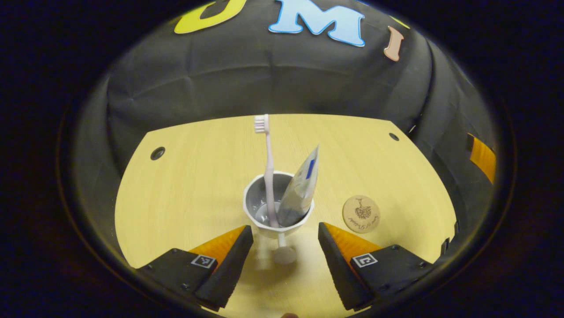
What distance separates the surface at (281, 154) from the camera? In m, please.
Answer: 0.340 m
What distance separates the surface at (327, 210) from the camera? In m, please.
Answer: 0.244 m
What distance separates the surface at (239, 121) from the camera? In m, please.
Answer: 0.432 m
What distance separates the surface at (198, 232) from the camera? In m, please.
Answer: 0.192 m
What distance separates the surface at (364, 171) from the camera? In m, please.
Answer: 0.321 m
